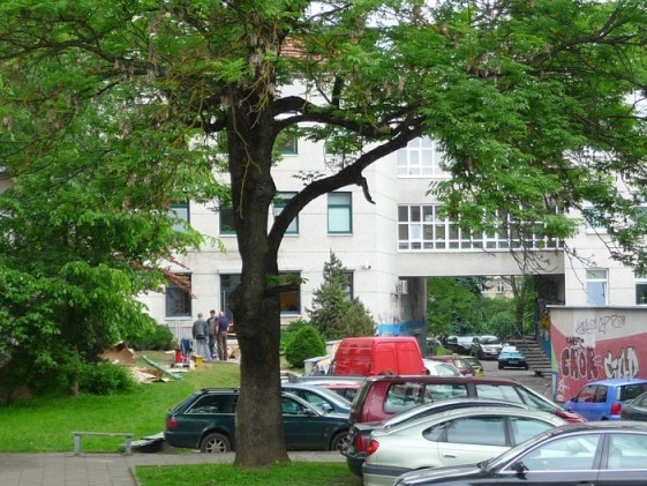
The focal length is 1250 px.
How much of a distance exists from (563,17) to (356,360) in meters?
16.5

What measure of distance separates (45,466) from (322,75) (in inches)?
391

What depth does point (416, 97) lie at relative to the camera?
17.2 metres

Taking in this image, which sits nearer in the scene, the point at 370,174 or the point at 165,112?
the point at 165,112

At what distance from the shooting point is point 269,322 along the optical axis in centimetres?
2001

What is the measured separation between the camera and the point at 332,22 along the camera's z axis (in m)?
17.7

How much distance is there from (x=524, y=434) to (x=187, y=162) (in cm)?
603

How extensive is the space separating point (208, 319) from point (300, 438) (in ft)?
87.6

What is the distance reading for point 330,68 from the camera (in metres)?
16.7

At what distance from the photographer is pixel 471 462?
633 inches

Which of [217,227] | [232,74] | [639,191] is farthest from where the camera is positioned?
[217,227]

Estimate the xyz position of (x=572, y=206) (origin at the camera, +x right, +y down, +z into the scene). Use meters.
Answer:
(3.58, -0.53, 18.25)

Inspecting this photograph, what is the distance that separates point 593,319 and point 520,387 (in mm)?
18185

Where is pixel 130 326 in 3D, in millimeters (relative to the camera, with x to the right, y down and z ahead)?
(-5291, 2279, 34210)

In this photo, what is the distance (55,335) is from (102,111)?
6991 mm

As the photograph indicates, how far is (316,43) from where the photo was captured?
55.3 ft

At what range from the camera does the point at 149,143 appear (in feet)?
57.6

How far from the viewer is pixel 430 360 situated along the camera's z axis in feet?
119

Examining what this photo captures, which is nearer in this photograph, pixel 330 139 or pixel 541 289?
pixel 330 139

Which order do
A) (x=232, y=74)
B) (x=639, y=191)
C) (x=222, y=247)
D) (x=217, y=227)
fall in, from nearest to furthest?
(x=232, y=74) → (x=639, y=191) → (x=222, y=247) → (x=217, y=227)

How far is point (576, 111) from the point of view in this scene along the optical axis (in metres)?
18.2

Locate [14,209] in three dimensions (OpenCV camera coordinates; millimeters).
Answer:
(-8208, -892, 33054)
